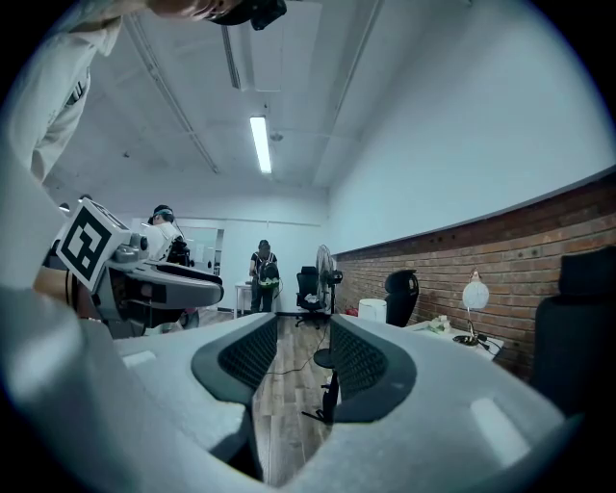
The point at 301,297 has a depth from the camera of 279.7 cm.
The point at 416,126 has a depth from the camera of 85.9 cm.
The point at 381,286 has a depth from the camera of 157.9 cm.
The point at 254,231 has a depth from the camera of 322.3 cm.
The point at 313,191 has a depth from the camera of 348.6 cm.
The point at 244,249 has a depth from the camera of 314.0 cm.
